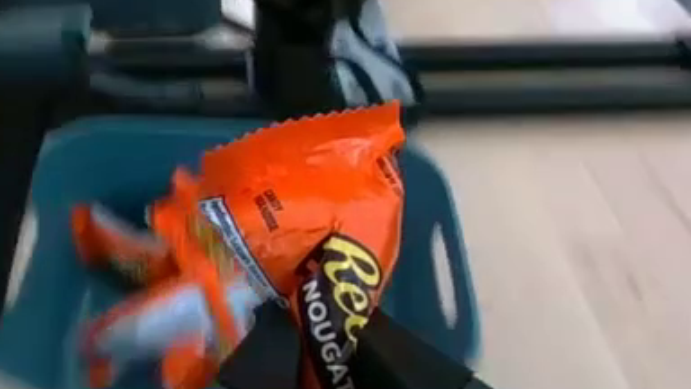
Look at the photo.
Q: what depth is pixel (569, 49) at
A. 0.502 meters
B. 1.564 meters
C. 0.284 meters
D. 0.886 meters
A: A
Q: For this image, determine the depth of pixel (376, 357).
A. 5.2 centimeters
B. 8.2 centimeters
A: B
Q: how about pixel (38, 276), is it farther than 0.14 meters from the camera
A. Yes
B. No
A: A
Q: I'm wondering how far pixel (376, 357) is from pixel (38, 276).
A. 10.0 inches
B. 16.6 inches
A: A
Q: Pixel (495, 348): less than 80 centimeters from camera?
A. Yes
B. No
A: A
